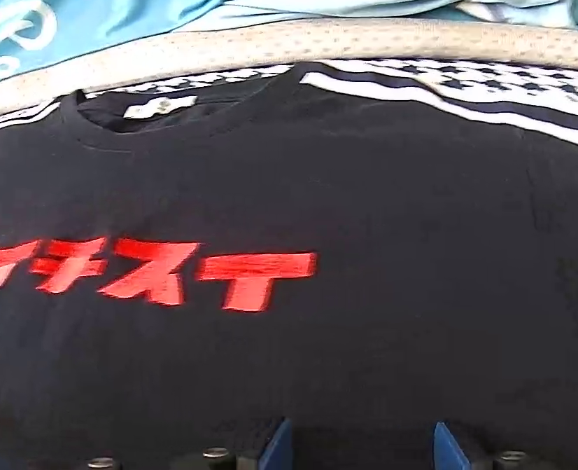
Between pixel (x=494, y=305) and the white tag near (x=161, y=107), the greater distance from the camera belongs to the white tag near (x=161, y=107).
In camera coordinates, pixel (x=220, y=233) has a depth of two hundred twenty-six millimetres.
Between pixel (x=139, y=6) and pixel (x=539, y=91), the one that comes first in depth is pixel (x=539, y=91).
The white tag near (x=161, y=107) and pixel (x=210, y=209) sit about one hundred five millimetres from each other.
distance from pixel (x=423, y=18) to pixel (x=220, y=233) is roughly two hundred twenty-one millimetres
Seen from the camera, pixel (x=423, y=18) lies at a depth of three hundred thirty-four millimetres.
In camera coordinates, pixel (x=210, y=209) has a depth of two hundred thirty-seven millimetres.
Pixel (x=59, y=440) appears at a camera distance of one hundred sixty-six millimetres.
